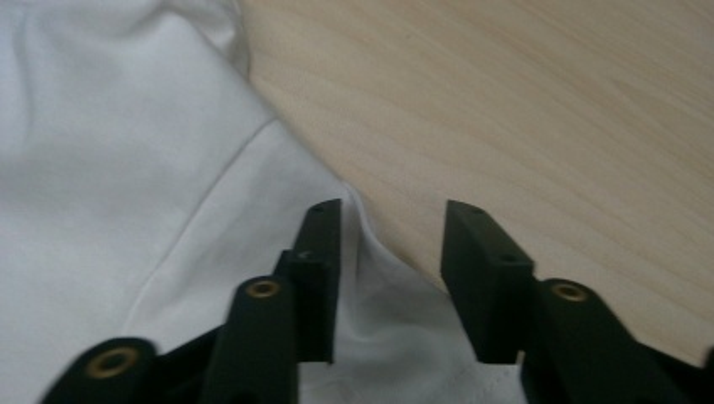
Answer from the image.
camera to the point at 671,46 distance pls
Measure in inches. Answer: 6.3
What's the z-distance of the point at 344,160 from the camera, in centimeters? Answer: 12.8
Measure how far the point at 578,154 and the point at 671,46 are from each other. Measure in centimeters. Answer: 7.6
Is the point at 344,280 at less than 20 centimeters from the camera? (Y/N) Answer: Y
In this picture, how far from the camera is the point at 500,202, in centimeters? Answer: 13.0
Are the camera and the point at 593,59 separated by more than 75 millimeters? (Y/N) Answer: Y
